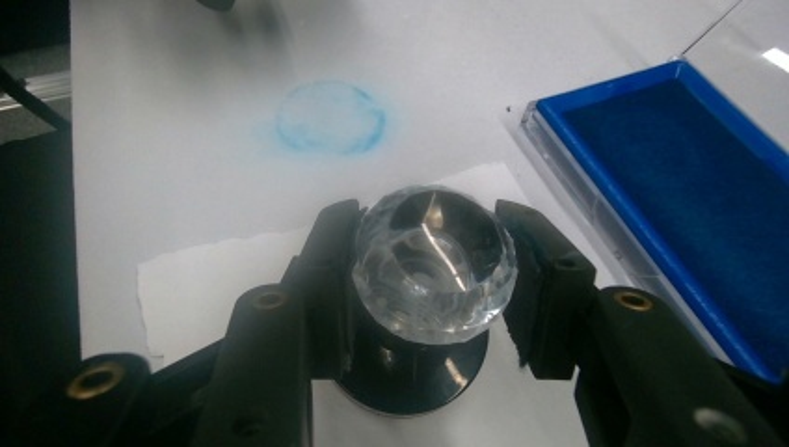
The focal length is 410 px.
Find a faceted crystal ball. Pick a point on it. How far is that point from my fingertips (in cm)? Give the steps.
Where the fingertips would meet: pixel (425, 254), depth ≈ 11.2 cm
Faceted crystal ball: pixel (436, 265), depth ≈ 8.5 cm
Forward = object depth - fingertip depth = 8.5 - 11.2 = -2.7 cm
Right of the fingertips ≈ 0.0 cm
Down from the fingertips ≈ 0.0 cm
Straight-line distance = sqrt(forward^2 + right^2 + down^2) = sqrt((-2.7)^2 + 0.0^2 + 0.0^2) = 2.7 cm
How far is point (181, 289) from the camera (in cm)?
13.9
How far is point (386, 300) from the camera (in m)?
0.084
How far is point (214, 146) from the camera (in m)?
0.170
